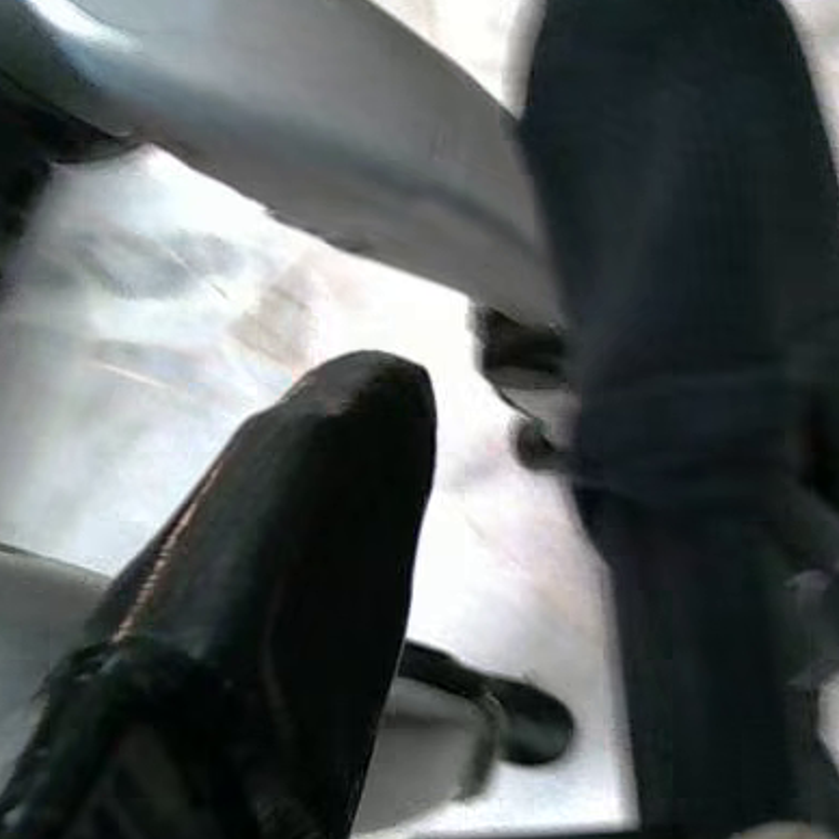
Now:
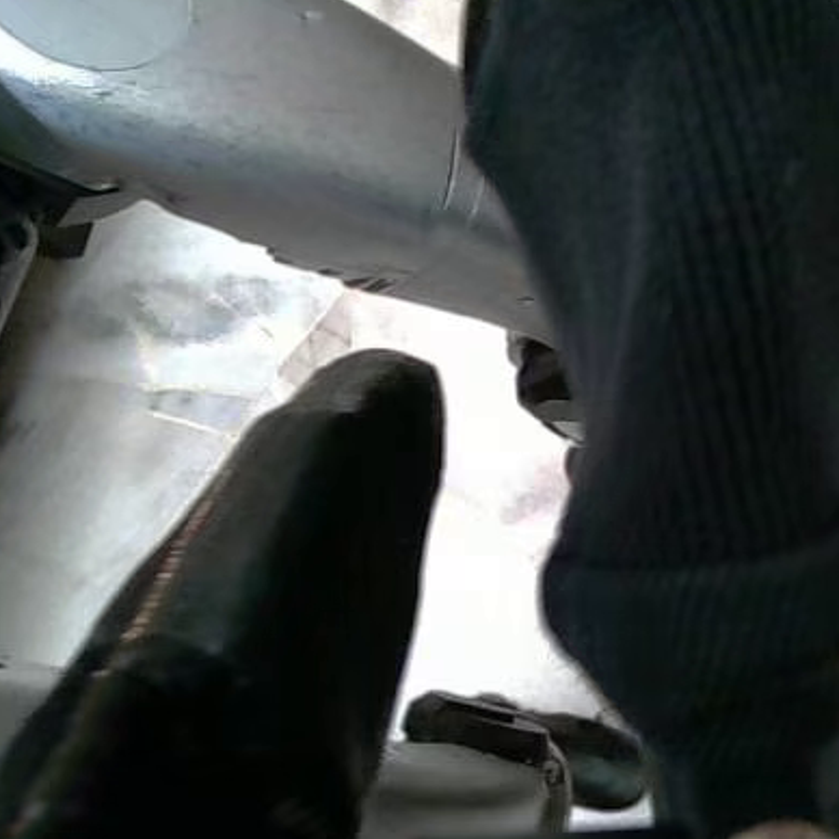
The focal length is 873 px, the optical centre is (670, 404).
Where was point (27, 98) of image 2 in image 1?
[88, 51]
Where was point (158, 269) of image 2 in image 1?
[110, 222]
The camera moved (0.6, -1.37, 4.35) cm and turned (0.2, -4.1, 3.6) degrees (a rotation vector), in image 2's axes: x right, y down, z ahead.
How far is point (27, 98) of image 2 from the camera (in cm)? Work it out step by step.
Match in image 1: (88, 51)
Lens distortion: small
With the camera's turn undone = (88, 51) rotated by (-0.2, 4.1, -3.6) degrees = (155, 104)
Shift in x = 155 − 27 = 128 px
Pixels from centre = 155 − 670 = -515 px
Depth = (focal length × move right − pixels from centre × move ahead) ÷ shift = (873 × 0.6 − (-515) × 4.35) ÷ 128 = (523.8 − (-2240.25)) ÷ 128 = 2764.05 ÷ 128 = 21.6 cm
